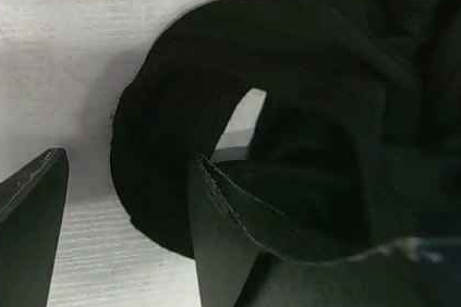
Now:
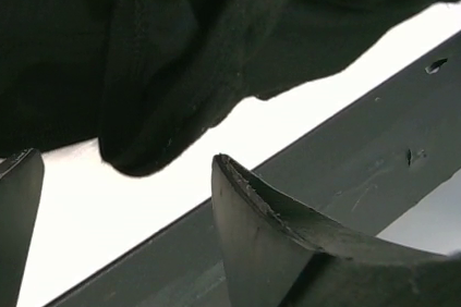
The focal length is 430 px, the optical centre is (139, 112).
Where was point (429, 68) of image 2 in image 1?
out of view
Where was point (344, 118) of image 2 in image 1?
out of view
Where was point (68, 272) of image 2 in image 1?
out of view
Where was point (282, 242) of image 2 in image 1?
on the gripper
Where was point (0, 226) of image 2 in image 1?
on the gripper
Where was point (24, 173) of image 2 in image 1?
on the gripper
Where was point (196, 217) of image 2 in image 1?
out of view
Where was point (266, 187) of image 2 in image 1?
on the gripper
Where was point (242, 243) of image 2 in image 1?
on the gripper
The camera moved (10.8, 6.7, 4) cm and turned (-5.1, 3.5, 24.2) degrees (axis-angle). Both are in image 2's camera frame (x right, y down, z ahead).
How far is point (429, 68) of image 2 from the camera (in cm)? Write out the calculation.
In image 1: out of view, so can't triangulate
Estimated depth ≈ 30.2 cm
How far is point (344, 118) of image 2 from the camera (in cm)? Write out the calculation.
In image 1: out of view, so can't triangulate
Estimated depth ≈ 27.7 cm
